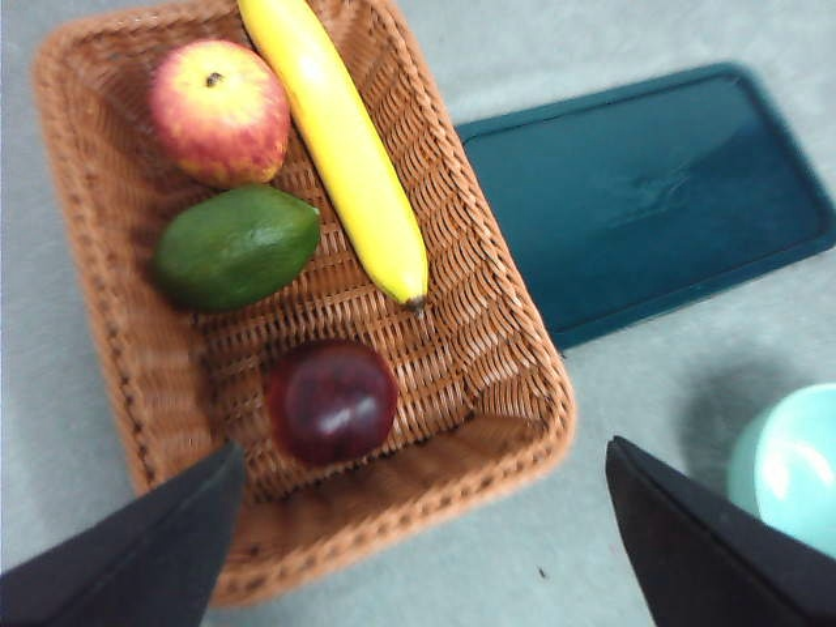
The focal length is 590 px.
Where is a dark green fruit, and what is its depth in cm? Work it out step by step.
Pixel: (235, 246)
Opposite edges: (159, 283), (317, 212)
Apparent size = √((317 - 159)² + (283 - 212)²) = 173 px
Real size ≈ 8.4 cm
Depth = focal length · real size / apparent size = 590 · 8.4 / 173 = 28.6 cm
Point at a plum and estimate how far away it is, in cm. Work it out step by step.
Pixel: (332, 401)
Opposite edges: (269, 414), (397, 389)
Apparent size = √((397 - 269)² + (414 - 389)²) = 130 px
Real size ≈ 5.9 cm
Depth = focal length · real size / apparent size = 590 · 5.9 / 130 = 26.8 cm
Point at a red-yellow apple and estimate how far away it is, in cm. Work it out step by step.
Pixel: (217, 110)
Opposite edges: (209, 39), (230, 186)
Apparent size = √((230 - 209)² + (186 - 39)²) = 148 px
Real size ≈ 7.1 cm
Depth = focal length · real size / apparent size = 590 · 7.1 / 148 = 28.3 cm
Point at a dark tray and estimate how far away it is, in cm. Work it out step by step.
Pixel: (639, 196)
Opposite edges: (617, 88), (695, 299)
Apparent size = √((695 - 617)² + (299 - 88)²) = 225 px
Real size ≈ 16.5 cm
Depth = focal length · real size / apparent size = 590 · 16.5 / 225 = 43.3 cm
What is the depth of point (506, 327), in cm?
30.5
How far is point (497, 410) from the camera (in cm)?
31.4
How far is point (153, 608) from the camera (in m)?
0.09
